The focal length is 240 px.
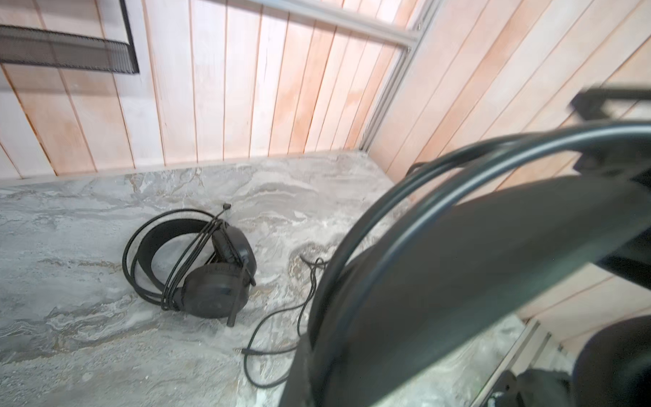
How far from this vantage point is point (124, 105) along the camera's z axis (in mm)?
495

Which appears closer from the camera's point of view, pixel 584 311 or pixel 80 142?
pixel 80 142

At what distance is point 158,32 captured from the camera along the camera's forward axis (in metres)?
0.456

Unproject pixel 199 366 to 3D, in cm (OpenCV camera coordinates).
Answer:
(-19.0, 23.0, 35.5)

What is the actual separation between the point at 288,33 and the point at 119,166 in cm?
50.1

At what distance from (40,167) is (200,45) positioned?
1.314 feet

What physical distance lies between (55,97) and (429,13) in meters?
0.913

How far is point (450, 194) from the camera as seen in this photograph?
0.204 feet

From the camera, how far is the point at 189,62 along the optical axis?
512 mm

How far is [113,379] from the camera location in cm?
31.6

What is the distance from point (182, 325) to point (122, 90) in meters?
0.447

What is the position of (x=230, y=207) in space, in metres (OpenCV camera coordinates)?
(-0.227, 0.009, 0.572)

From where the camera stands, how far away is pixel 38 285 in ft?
1.161

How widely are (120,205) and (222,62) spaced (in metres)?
0.362

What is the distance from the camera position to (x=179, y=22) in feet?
1.521

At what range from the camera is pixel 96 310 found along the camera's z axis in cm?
35.8

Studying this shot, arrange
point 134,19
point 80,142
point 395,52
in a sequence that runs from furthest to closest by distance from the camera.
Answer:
point 395,52 > point 80,142 > point 134,19

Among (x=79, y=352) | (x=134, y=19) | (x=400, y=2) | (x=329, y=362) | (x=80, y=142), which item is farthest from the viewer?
(x=400, y=2)

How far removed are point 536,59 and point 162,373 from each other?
946mm

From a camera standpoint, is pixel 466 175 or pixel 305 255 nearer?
pixel 466 175

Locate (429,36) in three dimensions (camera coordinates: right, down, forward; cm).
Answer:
(31.5, -47.6, 76.0)

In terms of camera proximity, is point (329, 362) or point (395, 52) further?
point (395, 52)

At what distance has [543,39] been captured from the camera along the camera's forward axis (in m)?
0.578
